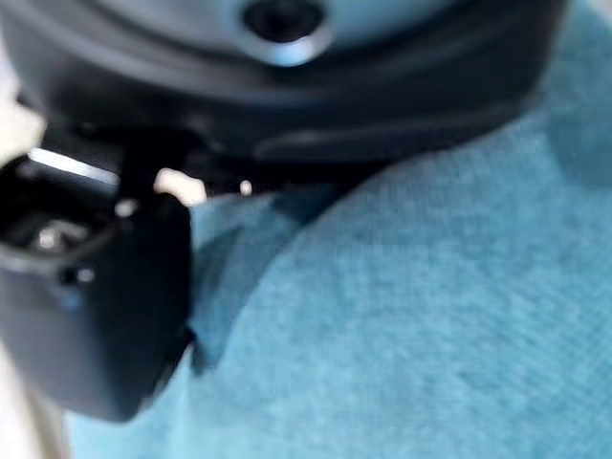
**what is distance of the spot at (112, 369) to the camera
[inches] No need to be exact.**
3 in.

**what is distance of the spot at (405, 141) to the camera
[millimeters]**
62 mm.

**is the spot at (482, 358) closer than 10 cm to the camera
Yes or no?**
Yes.

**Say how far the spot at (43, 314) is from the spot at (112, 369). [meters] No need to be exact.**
0.02 m.

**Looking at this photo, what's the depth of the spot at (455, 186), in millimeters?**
70 mm.

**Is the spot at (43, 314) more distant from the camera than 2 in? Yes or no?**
Yes.

